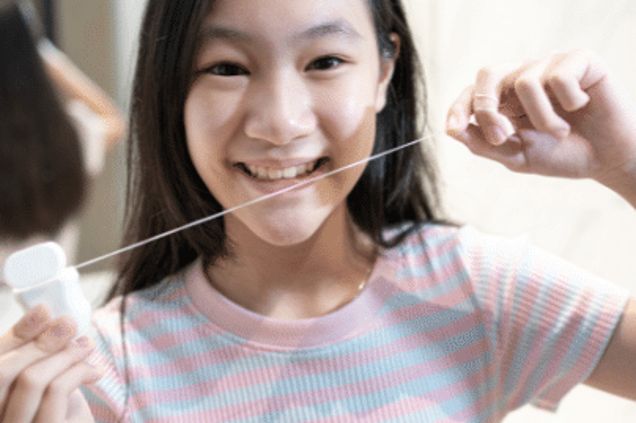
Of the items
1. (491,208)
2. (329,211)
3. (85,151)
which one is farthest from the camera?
(85,151)

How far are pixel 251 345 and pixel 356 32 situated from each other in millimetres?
256

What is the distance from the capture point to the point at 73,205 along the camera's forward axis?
1106mm

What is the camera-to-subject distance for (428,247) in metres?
0.58

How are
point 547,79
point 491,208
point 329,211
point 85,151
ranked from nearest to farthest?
point 547,79, point 329,211, point 491,208, point 85,151

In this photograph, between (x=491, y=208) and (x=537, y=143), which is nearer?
(x=537, y=143)

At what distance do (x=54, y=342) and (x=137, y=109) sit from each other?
230 millimetres

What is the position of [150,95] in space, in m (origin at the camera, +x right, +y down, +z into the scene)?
(-0.13, -0.09, 0.52)

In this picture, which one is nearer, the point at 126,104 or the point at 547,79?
the point at 547,79

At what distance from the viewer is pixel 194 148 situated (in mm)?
492

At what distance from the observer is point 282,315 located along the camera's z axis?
542mm

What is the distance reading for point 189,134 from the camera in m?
0.50

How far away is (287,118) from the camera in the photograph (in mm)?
448

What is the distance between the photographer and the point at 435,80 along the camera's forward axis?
109 cm

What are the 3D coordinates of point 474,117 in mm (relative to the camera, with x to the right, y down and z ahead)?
(110, -66, 453)

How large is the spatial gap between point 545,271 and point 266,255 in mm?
232

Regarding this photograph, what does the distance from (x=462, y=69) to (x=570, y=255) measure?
43 centimetres

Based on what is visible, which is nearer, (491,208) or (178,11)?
(178,11)

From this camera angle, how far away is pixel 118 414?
1.62 feet

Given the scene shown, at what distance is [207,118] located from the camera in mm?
474

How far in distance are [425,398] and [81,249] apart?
2.57ft

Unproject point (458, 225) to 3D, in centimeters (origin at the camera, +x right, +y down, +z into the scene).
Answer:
(13, 1, 60)

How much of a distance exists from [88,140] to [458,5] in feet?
2.14
